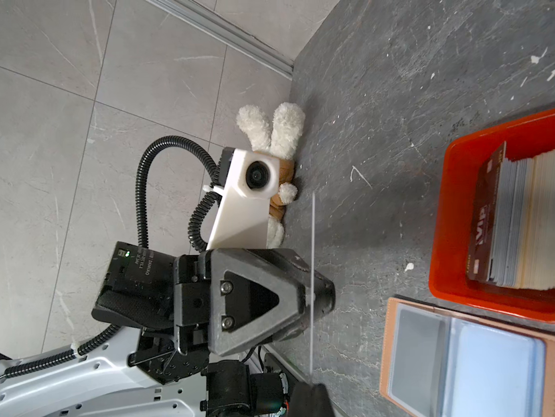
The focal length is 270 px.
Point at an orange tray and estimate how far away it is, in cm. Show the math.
Location: (535, 134)
Endpoints: (499, 312), (519, 119)
Apparent size = sqrt((519 - 499)^2 + (312 - 119)^2) = 194 px
True size: about 13.2 cm
Depth = focal length * true size / apparent size = 270 * 13.2 / 194 = 18.4 cm
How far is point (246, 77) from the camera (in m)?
0.78
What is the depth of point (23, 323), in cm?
55.3
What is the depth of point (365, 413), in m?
0.33
